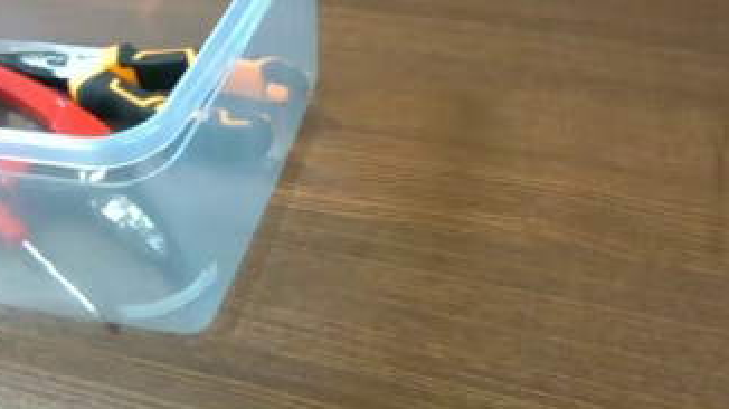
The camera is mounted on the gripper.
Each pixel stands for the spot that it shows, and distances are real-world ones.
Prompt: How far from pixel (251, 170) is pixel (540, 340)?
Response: About 12.0 cm

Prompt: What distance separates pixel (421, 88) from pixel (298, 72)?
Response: About 7.1 cm

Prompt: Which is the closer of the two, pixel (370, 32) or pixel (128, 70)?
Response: Pixel (128, 70)

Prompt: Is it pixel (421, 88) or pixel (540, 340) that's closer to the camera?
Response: Pixel (540, 340)

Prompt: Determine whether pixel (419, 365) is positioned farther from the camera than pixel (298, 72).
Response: Nope

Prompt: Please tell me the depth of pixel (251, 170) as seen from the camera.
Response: About 27.0 cm

